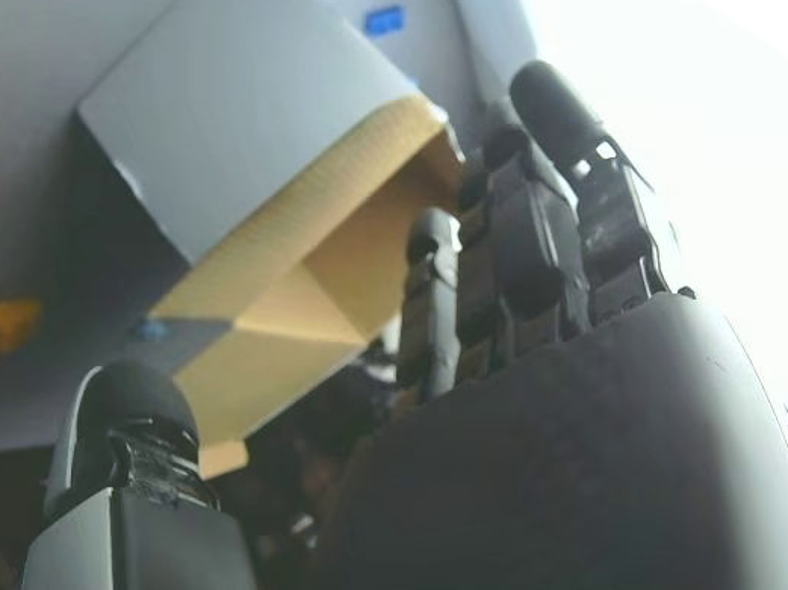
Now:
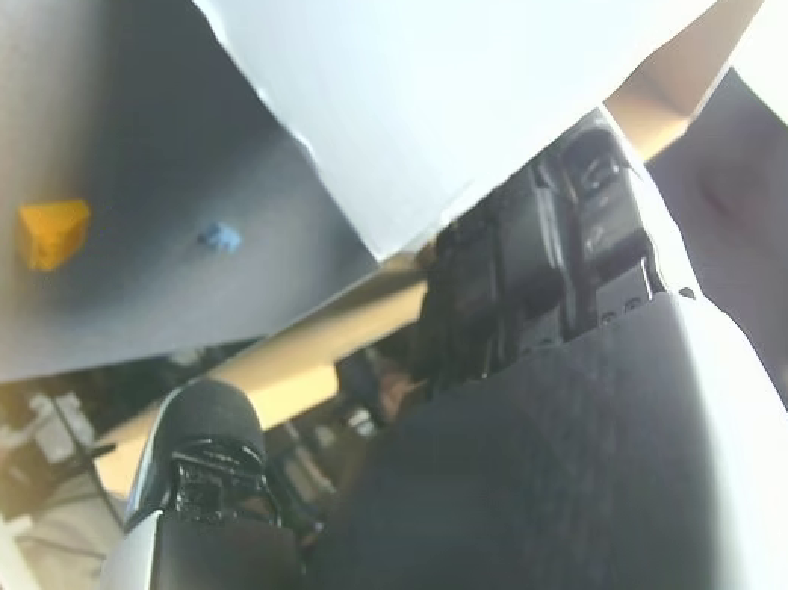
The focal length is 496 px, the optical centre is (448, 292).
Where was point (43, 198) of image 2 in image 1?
[4, 299]
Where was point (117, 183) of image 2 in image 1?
[63, 286]
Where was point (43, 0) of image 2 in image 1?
[23, 168]
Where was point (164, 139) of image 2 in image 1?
[103, 253]
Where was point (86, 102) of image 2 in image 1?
[46, 229]
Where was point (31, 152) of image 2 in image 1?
[1, 264]
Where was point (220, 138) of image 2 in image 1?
[147, 250]
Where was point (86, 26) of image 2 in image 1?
[51, 182]
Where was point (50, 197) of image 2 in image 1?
[10, 298]
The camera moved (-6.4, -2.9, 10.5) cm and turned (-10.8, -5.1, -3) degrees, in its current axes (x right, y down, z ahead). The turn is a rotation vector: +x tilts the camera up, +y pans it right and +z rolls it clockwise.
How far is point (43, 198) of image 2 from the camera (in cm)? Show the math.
In image 1: (4, 299)
Lens distortion: small
With the camera's turn undone = (4, 299) rotated by (10.8, 5.1, 3) degrees = (73, 186)
Disparity in x = 73 - 43 = 30 px
Pixels from centre = 73 - 448 = -375 px
Depth = (focal length · move right - pixels from centre · move ahead) / disparity = (496 · (-6.4) - (-375) · 10.5) / 30 = (-3174.4 - (-3937.5)) / 30 = 763.1 / 30 = 25.4 cm
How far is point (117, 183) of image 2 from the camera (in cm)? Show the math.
In image 1: (63, 286)
Lens distortion: small
With the camera's turn undone = (63, 286) rotated by (10.8, 5.1, 3) degrees = (125, 176)
Disparity in x = 125 - 117 = 8 px, too small to triangulate
Estimated depth ≈ 28.8 cm
